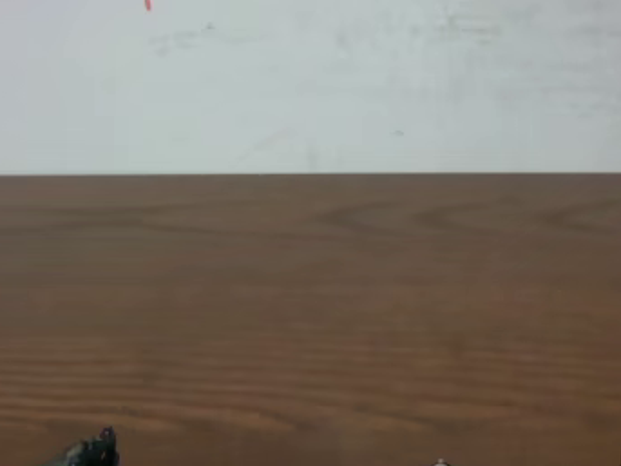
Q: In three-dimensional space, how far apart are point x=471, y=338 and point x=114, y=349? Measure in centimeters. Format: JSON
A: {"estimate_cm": 23.2}
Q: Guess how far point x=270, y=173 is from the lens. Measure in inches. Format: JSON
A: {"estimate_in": 25.0}
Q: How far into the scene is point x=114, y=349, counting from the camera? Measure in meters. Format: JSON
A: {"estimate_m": 0.392}
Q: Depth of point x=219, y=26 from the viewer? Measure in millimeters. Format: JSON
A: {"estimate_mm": 573}
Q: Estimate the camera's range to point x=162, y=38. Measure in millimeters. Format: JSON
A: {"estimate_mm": 584}
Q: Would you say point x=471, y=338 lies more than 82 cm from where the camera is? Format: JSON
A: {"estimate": false}
